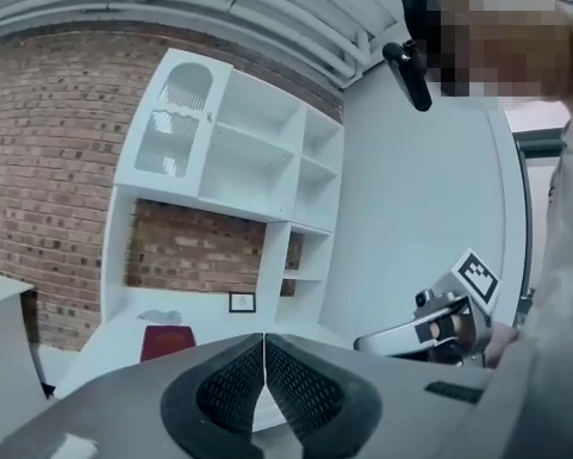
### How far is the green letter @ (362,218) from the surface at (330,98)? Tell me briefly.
I don't see the green letter anywhere in the frame.

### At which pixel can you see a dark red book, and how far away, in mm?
(166,340), 406 millimetres

